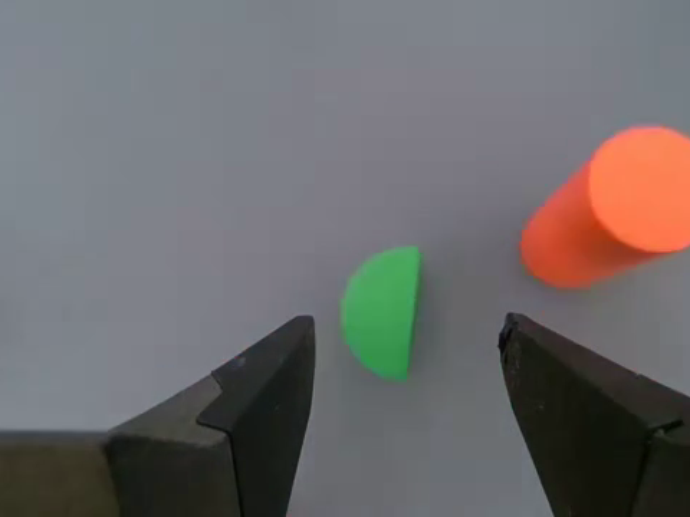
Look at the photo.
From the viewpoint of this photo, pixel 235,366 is 79 mm away.
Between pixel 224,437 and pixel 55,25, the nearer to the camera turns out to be pixel 224,437.
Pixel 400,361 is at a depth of 131 mm.
